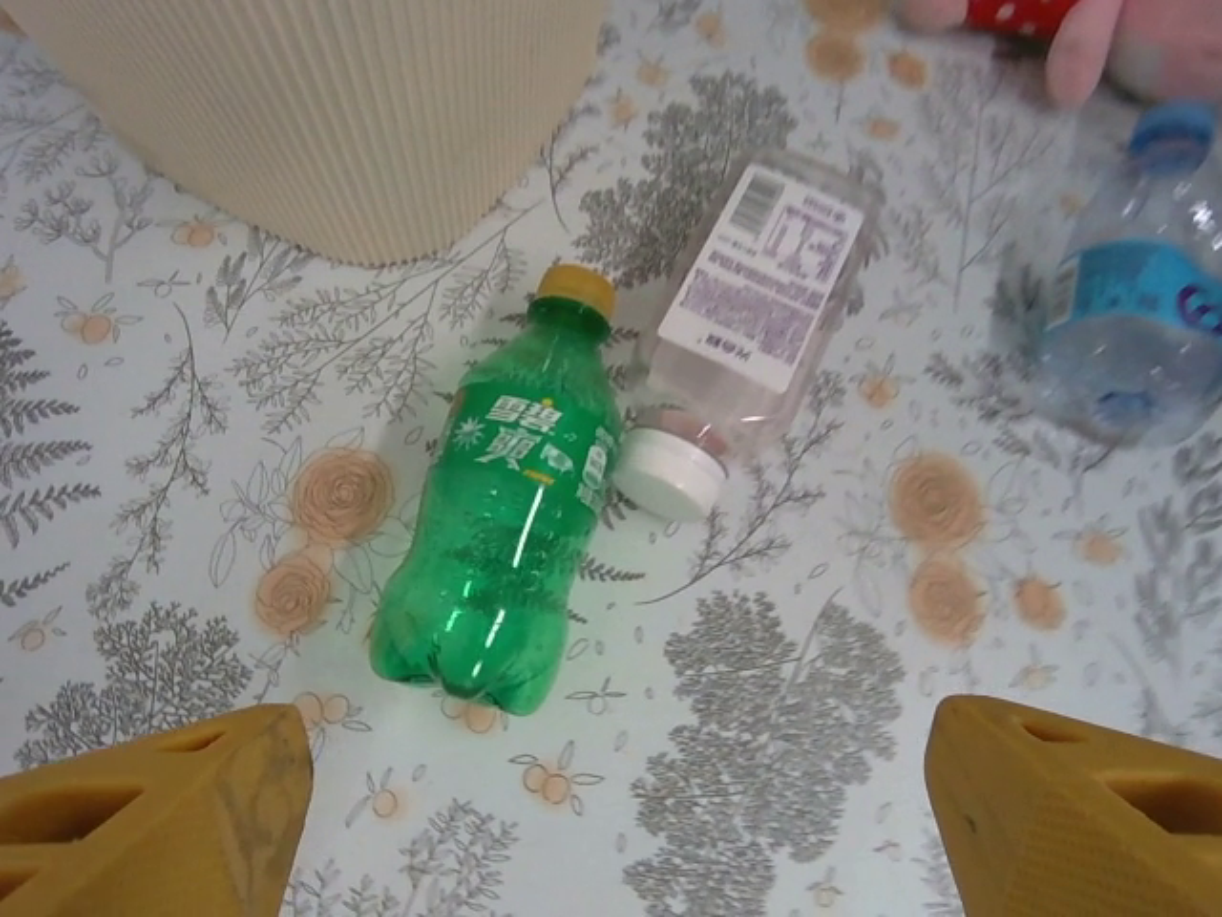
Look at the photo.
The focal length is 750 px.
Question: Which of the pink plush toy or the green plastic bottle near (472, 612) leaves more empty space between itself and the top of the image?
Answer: the green plastic bottle

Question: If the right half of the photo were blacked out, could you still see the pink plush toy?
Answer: no

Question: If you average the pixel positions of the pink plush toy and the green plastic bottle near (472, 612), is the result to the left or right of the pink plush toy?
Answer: left

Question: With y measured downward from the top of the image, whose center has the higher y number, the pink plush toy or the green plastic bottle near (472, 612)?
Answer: the green plastic bottle

